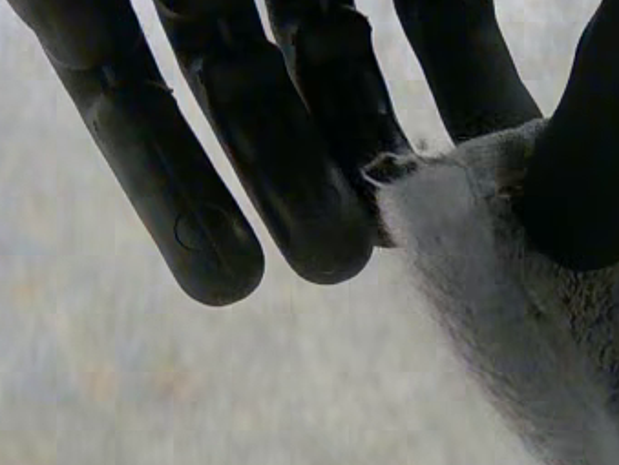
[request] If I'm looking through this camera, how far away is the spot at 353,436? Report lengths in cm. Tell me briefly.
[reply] The camera is 64.3 cm from the spot at 353,436.
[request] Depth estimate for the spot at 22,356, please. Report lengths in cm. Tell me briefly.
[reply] The depth is 63.3 cm.
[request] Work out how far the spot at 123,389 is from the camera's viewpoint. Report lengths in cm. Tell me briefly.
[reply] About 63.5 cm.
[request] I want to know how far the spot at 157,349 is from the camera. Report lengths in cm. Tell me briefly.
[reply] Close to 64.5 cm.
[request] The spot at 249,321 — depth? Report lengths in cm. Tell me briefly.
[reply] Estimated at 65.8 cm.
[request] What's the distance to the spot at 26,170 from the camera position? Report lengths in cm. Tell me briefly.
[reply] The spot at 26,170 sits about 66.8 cm away.
